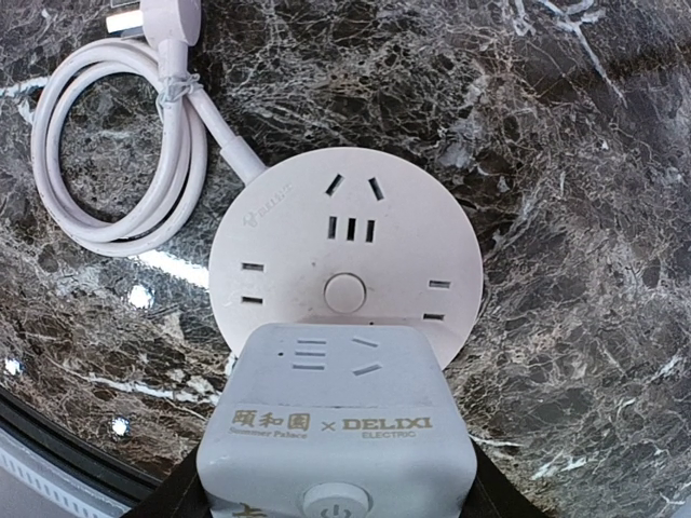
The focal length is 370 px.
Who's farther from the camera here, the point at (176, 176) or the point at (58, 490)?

the point at (58, 490)

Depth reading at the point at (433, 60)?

13.3 centimetres

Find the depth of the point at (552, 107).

13.4 centimetres

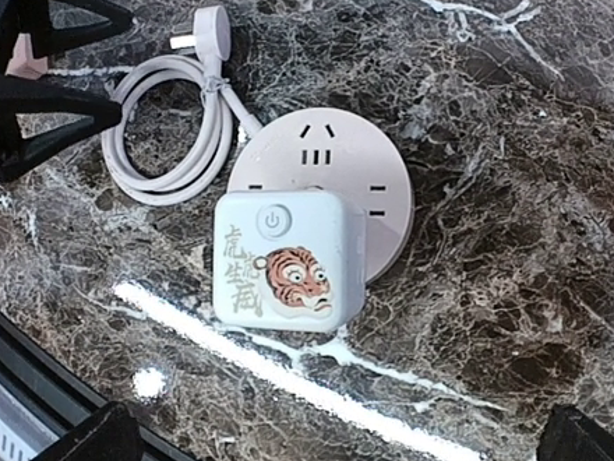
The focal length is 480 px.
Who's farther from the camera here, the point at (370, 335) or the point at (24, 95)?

the point at (370, 335)

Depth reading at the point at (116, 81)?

32.4 centimetres

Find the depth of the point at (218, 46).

27.4 centimetres

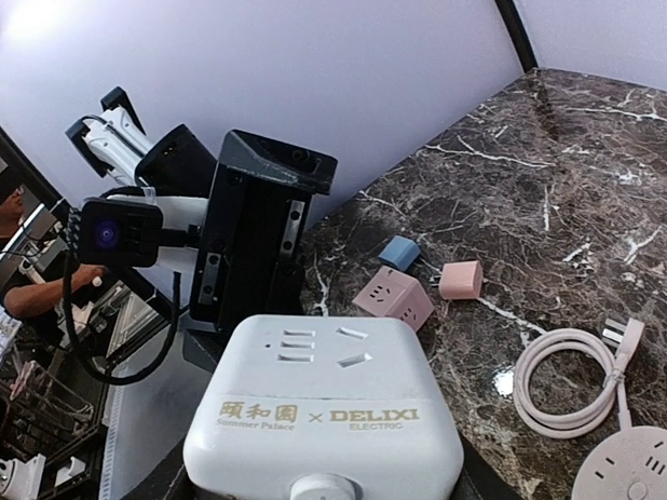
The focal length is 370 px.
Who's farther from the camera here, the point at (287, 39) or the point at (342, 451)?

the point at (287, 39)

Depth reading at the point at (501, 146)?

56.5 centimetres

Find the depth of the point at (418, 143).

75.3 centimetres

